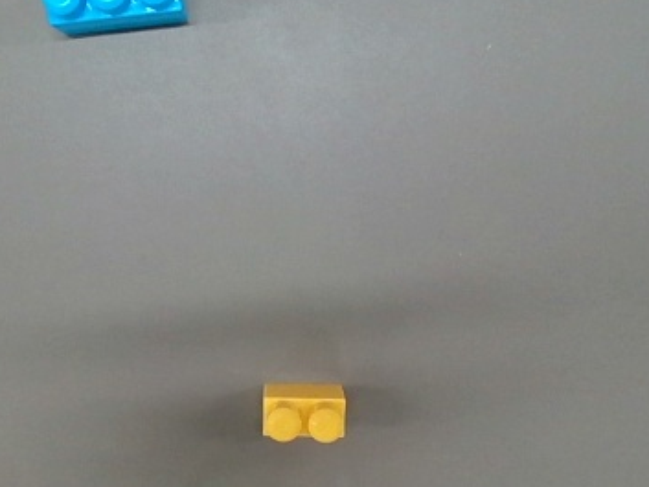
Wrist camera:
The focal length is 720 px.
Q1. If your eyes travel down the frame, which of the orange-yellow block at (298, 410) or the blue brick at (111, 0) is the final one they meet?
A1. The orange-yellow block.

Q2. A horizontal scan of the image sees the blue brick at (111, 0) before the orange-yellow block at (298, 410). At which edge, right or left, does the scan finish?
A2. Right.

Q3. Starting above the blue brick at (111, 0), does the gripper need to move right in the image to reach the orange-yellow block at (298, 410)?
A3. Yes.

